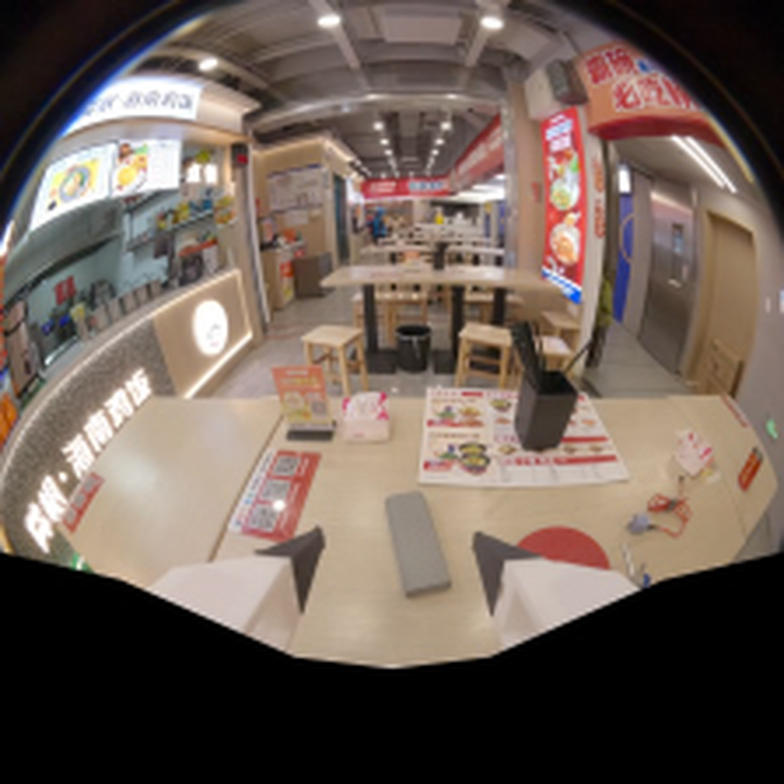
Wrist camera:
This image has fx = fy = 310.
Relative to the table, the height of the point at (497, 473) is 0.0 in.
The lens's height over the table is 15.5 in.
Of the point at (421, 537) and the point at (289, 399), the point at (421, 537) is lower.
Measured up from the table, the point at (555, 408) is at 4.0 in.
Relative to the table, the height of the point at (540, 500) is 0.0 in.
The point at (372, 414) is 2.1 in above the table.
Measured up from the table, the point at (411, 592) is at 0.7 in.
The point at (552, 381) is 4.4 in above the table.
